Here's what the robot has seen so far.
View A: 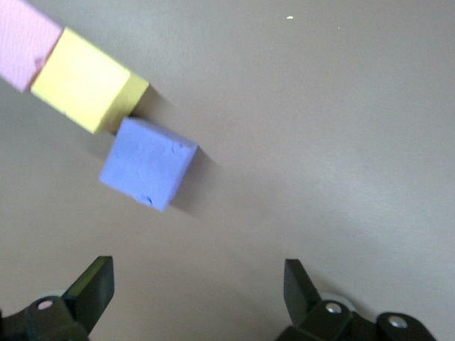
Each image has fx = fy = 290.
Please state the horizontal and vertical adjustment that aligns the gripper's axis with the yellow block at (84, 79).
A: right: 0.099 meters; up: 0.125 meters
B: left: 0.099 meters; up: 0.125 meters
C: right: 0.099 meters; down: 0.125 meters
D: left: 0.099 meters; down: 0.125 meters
B: left: 0.099 meters; up: 0.125 meters
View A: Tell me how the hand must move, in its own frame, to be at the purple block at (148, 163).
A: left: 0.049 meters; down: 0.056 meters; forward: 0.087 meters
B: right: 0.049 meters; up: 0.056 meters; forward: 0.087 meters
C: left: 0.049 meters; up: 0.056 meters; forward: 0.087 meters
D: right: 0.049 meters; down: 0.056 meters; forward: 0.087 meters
C: left: 0.049 meters; up: 0.056 meters; forward: 0.087 meters
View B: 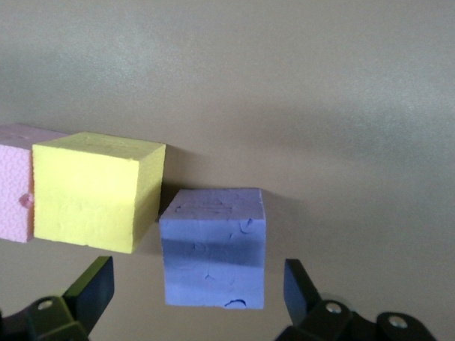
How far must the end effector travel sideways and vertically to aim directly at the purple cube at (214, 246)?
right: 0.008 meters; up: 0.013 meters
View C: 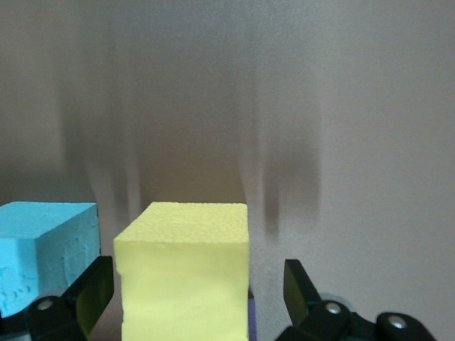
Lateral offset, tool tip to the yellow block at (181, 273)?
left: 0.005 meters
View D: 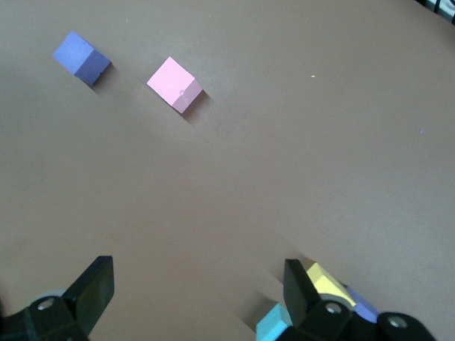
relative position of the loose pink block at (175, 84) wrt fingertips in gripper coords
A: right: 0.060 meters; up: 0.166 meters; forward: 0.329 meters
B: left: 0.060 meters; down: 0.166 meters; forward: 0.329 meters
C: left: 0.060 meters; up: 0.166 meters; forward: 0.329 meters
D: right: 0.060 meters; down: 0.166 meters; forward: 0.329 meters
C: left: 0.060 meters; up: 0.166 meters; forward: 0.329 meters
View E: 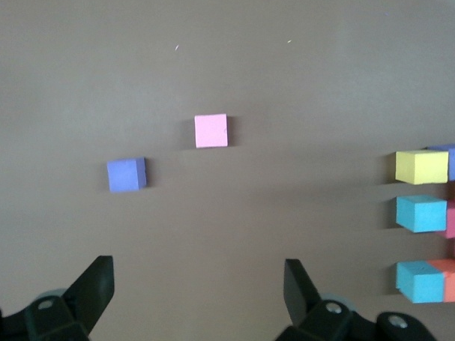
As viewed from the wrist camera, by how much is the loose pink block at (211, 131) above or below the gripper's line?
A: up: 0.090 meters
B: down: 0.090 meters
A: up: 0.090 meters
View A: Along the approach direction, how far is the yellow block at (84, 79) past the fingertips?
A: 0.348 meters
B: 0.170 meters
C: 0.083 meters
C: 0.083 meters
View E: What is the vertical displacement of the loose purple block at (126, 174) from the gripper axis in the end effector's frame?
up: 0.006 meters
